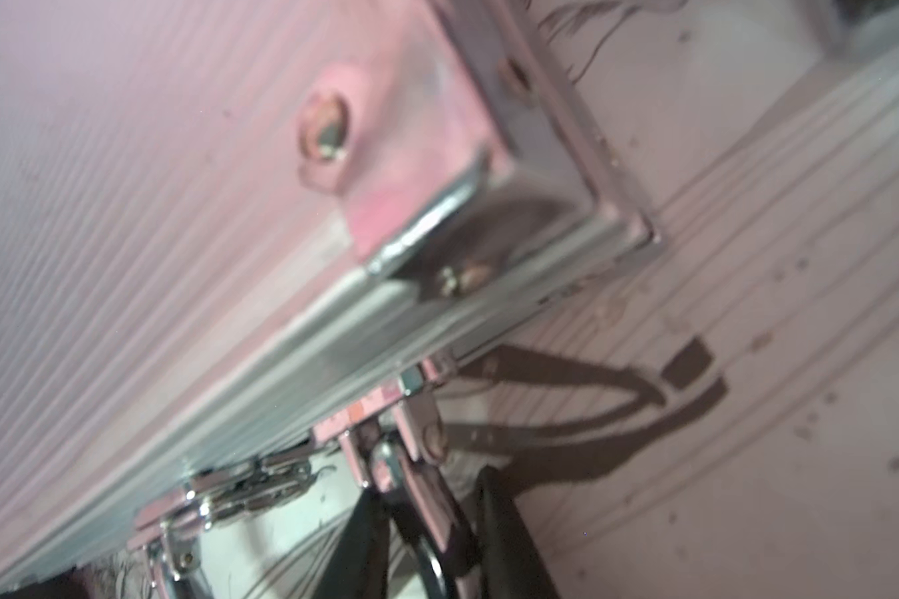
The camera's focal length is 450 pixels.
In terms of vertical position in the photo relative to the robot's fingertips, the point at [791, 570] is further down.
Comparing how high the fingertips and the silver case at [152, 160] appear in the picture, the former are lower.
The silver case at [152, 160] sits 8cm from the gripper's fingertips.
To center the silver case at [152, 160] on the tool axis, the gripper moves 5cm to the left and 6cm up.
